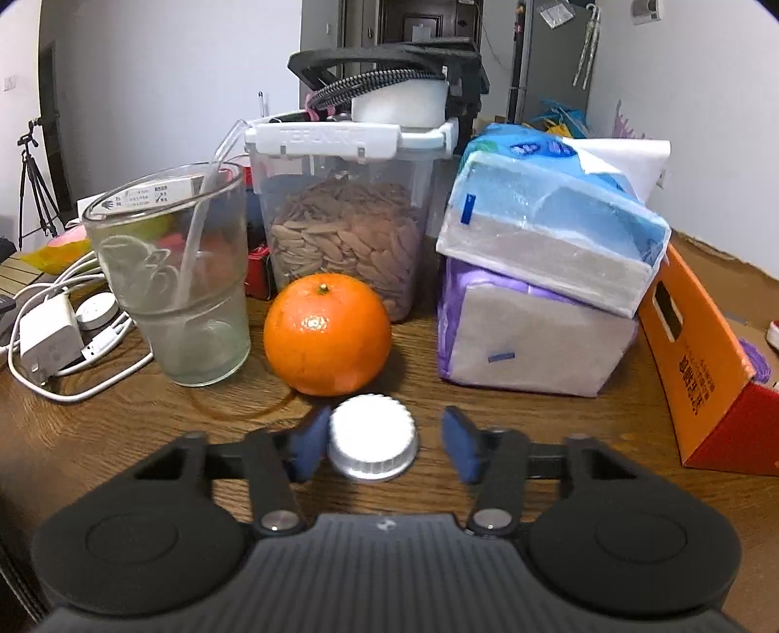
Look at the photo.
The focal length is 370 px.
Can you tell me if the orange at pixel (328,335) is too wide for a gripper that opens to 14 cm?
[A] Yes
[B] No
[B]

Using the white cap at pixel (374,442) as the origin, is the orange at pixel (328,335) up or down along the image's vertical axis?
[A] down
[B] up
[B]

